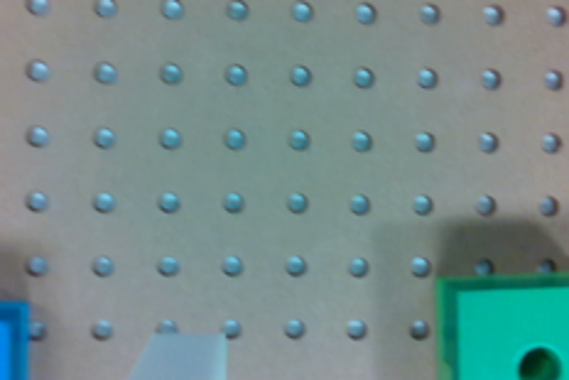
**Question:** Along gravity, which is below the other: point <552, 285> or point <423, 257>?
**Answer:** point <423, 257>

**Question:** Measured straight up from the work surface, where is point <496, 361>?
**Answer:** roughly 3.0 cm

